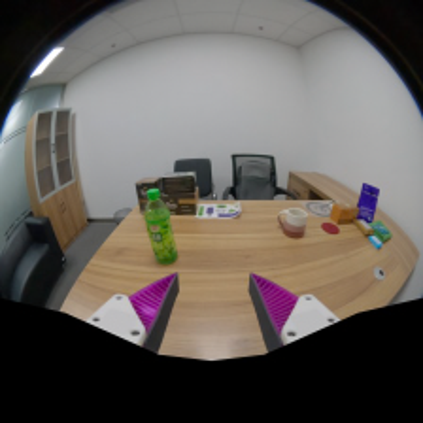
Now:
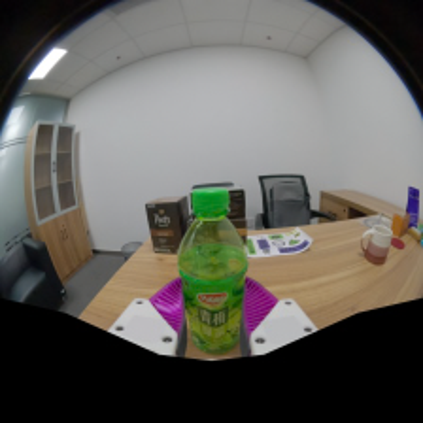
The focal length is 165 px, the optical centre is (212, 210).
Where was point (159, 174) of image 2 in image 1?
[147, 149]
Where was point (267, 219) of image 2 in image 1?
[234, 192]
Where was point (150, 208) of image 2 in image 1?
[138, 185]
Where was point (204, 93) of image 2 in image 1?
[191, 78]
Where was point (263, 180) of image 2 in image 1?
[235, 158]
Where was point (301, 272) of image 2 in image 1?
[224, 229]
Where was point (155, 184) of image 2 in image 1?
[144, 157]
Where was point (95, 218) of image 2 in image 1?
[90, 189]
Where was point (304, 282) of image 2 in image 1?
[223, 235]
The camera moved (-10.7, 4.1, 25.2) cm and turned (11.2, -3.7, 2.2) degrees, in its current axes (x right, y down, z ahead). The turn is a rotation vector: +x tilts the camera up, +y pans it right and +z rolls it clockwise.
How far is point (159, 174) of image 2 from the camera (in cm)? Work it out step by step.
In image 1: (147, 149)
Lens distortion: too large to triangulate
Estimated depth ~ 159.3 cm
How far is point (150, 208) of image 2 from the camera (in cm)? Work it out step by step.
In image 1: (138, 185)
Lens distortion: too large to triangulate
Estimated depth ~ 41.9 cm
